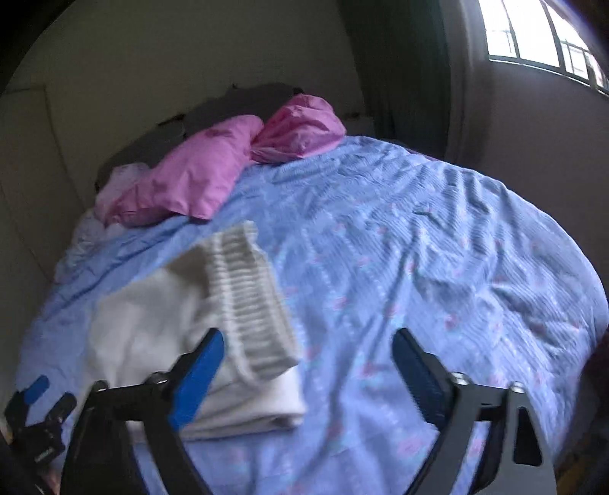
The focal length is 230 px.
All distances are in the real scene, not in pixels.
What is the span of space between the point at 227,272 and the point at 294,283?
11.0 centimetres

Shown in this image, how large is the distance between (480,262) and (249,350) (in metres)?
0.286

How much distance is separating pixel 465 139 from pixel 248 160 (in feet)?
3.780

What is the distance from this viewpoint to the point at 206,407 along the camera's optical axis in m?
0.143

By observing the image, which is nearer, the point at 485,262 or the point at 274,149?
the point at 485,262

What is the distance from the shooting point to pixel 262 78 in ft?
4.769

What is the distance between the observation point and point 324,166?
56.0cm

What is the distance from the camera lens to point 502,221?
10.55 inches

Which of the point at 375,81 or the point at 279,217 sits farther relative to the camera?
the point at 375,81

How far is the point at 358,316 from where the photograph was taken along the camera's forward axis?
9.46 inches

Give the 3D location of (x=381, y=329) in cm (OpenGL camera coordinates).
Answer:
(7.5, -6.9, -22.3)

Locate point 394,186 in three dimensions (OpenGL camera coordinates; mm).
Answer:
(167, 145, -412)

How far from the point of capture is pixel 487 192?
0.316 m

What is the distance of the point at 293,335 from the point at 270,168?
60.4 cm

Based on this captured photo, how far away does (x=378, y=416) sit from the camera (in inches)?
6.38

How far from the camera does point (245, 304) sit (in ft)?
0.588

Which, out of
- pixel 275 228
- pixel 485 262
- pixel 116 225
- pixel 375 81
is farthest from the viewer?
pixel 375 81
